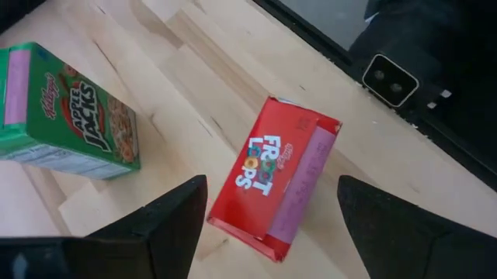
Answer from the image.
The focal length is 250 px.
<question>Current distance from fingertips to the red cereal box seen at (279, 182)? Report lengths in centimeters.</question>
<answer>around 0.4 centimeters</answer>
